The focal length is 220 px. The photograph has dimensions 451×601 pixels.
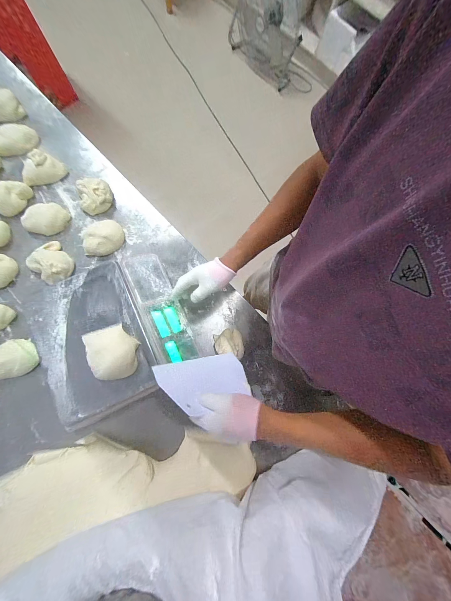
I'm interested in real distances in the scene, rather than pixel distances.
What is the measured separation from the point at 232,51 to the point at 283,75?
52.2 cm

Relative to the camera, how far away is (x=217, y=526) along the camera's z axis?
42.5 centimetres

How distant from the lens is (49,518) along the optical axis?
47.5 cm

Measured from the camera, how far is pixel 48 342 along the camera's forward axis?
1.645ft

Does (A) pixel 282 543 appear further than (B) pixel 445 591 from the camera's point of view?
No

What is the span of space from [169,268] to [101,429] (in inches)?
18.13

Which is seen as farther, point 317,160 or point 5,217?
point 5,217

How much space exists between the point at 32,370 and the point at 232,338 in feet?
1.747

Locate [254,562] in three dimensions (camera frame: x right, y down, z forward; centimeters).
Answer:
(5.4, 47.8, 40.5)

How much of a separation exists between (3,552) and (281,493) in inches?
23.68

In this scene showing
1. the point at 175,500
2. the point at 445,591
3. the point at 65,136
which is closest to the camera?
the point at 175,500

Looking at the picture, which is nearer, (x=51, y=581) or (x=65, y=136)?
(x=51, y=581)

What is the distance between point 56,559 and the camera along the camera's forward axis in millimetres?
436

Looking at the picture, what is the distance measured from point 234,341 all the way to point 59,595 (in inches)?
22.32

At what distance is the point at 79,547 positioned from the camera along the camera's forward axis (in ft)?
1.431

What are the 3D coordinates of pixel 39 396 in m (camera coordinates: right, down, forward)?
(-0.488, 0.253, 0.582)

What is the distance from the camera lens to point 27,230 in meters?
0.648

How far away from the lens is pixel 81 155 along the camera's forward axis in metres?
0.707

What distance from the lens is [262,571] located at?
40.5 cm

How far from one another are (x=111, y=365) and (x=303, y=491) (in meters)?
0.502

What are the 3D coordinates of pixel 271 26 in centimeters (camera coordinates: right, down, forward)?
(35.0, -209.8, 169.6)

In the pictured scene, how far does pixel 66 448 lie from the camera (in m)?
0.539

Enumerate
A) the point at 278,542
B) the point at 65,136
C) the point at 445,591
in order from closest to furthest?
the point at 278,542 < the point at 65,136 < the point at 445,591
